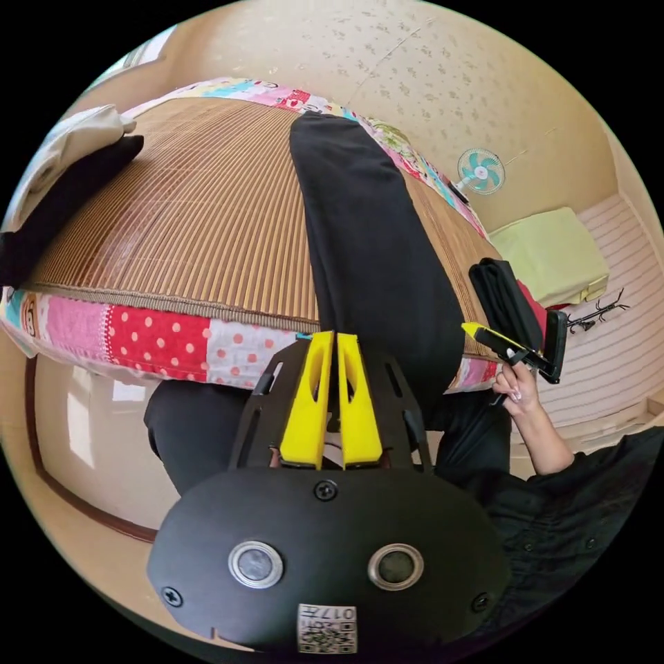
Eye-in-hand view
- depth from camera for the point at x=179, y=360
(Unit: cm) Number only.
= 17.2
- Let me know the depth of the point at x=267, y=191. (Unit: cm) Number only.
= 27.0
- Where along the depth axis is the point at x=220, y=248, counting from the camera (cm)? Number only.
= 20.4
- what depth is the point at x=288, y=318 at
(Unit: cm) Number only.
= 22.0
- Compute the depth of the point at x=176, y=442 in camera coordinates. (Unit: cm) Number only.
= 16.0
